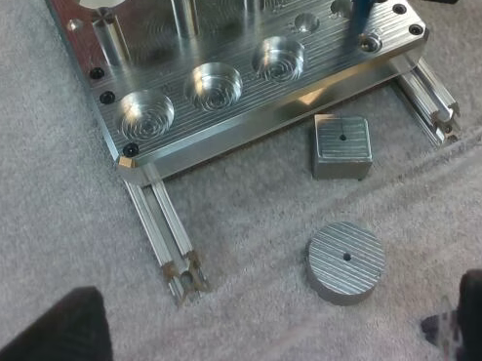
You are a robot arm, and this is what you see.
Once the photo is flipped top to bottom, which side of the frame holds the round ribbed disc, right or left?
Right.

Suppose a robot must pull the round ribbed disc, not push it, so it ends up further off-centre in the image. Which side of the round ribbed disc should the gripper hold, left or right?
Right.

